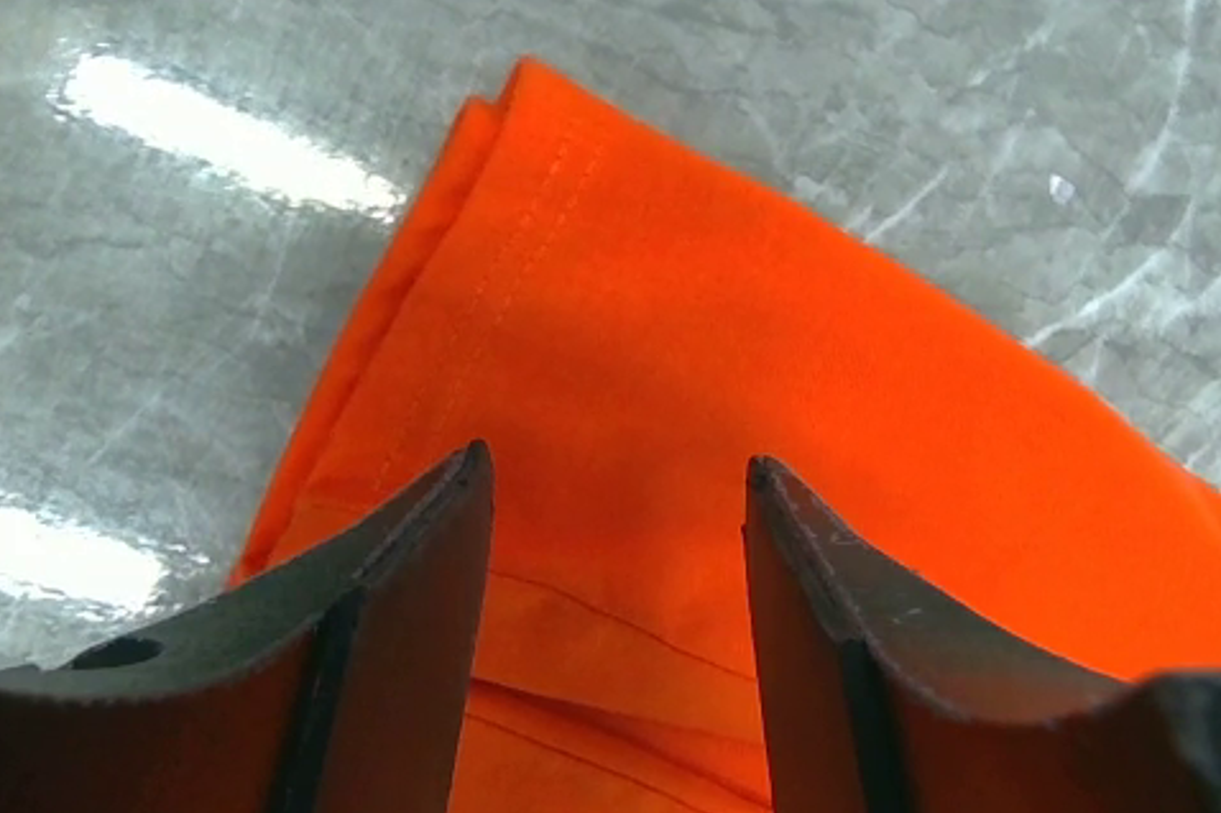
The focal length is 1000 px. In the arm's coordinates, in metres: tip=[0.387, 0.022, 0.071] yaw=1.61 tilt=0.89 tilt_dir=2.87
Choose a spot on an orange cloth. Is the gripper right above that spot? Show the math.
Orange cloth: at (593, 300)
Spot straight below the gripper: (531, 432)
Offset right in the image: about 0.012 m
Offset up in the image: about 0.027 m
Image right, in the arm's axes = (cos(yaw), sin(yaw)) = (cos(1.61), sin(1.61)) = (-0.039, 0.999)
Image up, in the arm's axes = (-sin(yaw), cos(yaw)) = (-0.999, -0.039)
Move = offset right * image right + offset up * image up = 0.012 * (-0.039, 0.999) + 0.027 * (-0.999, -0.039) = (-0.027, 0.011) m
Target = tip + move = (0.387, 0.022) + (-0.027, 0.011) = (0.360, 0.033) m
Length of the move = sqrt((-0.027)^2 + 0.011^2) = 0.029 m
Lined up (within 0.02 m)? 0.029 >= 0.02, so no
